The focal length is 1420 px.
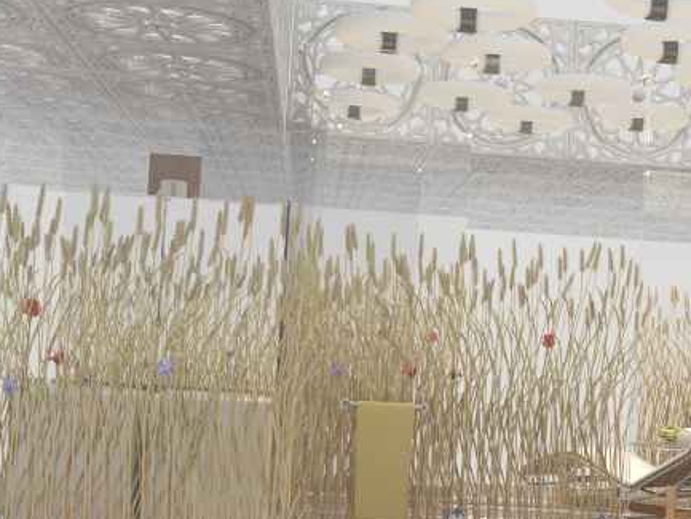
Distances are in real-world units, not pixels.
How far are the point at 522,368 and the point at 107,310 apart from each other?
2.26m

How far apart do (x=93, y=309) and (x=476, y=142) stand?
2272 millimetres

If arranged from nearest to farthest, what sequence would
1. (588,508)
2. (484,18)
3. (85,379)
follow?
(85,379), (588,508), (484,18)

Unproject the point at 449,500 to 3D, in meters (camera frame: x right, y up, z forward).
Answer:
(0.52, -1.20, 6.99)

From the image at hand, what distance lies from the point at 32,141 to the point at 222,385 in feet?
4.03

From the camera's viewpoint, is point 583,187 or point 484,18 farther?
point 484,18

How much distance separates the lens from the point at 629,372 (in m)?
7.05

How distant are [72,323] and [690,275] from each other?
636 centimetres

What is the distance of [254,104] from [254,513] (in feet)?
5.42

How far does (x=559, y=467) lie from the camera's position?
23.0 ft

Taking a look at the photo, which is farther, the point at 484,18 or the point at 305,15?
the point at 484,18

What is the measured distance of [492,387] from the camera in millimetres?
7031

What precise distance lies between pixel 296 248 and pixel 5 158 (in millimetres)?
1197

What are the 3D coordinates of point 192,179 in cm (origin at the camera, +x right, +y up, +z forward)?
(-61, 32, 580)

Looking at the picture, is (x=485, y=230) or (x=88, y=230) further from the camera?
(x=485, y=230)

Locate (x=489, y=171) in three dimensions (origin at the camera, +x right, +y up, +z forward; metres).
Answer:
(0.72, 0.44, 7.09)

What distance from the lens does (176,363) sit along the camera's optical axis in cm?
575

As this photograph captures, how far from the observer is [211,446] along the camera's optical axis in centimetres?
574

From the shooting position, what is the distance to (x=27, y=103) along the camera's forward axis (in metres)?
5.79

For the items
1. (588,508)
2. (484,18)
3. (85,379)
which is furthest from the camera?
(484,18)

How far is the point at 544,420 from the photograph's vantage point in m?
7.03

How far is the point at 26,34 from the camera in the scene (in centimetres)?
581

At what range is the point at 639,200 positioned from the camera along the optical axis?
710cm
